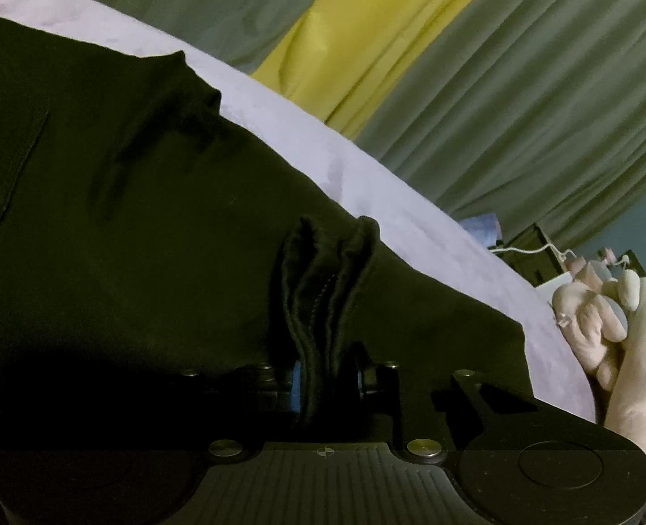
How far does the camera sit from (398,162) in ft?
3.612

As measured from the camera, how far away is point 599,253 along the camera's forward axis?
4.149 feet

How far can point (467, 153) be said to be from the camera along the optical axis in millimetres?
1093

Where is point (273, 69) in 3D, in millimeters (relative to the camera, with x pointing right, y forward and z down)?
(-128, 782, -504)

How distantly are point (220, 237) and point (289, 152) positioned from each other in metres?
0.134

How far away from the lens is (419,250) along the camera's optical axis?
30.4 cm

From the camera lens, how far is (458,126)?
3.285 ft

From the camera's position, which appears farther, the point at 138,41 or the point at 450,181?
the point at 450,181

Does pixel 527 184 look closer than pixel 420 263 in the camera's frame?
No

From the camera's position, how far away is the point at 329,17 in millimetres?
689

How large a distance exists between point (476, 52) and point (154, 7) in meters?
0.957

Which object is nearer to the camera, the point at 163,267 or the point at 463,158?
the point at 163,267

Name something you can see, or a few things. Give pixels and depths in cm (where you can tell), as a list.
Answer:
- lavender bed sheet (368,187): 31.3 cm
- black pants (134,223): 13.0 cm
- pale plush toy (644,361)

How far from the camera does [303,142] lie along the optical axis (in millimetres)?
287

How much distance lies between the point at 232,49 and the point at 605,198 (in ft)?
5.857

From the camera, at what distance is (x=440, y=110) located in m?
0.951

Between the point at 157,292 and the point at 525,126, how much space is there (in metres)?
1.274

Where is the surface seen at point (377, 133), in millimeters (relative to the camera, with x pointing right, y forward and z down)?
(171, 1014, -407)
